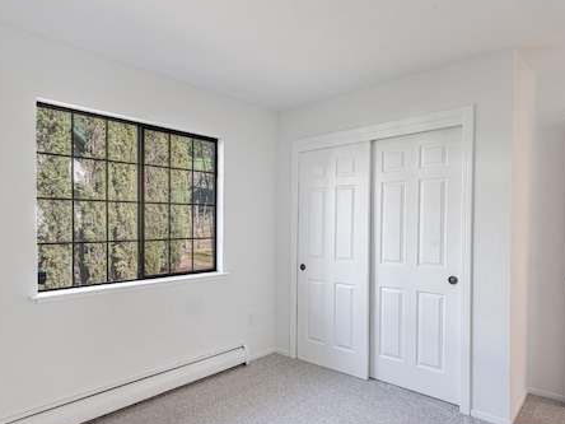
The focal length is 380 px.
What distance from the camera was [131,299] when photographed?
273cm

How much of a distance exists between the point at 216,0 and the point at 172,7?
257 millimetres

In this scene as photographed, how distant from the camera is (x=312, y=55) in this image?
275cm

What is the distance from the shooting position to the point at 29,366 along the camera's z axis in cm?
217

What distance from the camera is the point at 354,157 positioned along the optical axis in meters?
3.56

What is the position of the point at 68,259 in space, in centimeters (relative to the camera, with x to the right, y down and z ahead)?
(-148, 32, 246)

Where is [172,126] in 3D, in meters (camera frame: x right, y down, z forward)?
(-0.92, -0.70, 3.08)

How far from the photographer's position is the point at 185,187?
3.29 metres

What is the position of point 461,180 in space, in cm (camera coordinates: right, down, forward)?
(129, -23, 300)

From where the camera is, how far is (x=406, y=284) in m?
3.27

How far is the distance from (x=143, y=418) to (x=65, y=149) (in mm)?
1927

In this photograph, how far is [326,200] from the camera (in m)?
3.74

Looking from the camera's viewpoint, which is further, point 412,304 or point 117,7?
point 412,304

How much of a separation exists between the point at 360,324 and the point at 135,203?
2204 millimetres

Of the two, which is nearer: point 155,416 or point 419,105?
point 155,416

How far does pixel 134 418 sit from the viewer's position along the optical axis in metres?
2.50

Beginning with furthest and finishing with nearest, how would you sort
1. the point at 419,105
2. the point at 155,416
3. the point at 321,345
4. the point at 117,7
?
1. the point at 321,345
2. the point at 419,105
3. the point at 155,416
4. the point at 117,7

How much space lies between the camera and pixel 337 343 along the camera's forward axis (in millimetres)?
3624

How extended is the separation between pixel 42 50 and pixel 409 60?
2.49m

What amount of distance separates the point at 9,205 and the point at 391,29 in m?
2.54

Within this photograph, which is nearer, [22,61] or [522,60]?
[22,61]

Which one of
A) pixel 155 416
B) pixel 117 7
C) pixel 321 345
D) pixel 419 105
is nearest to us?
pixel 117 7

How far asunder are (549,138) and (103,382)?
3853mm
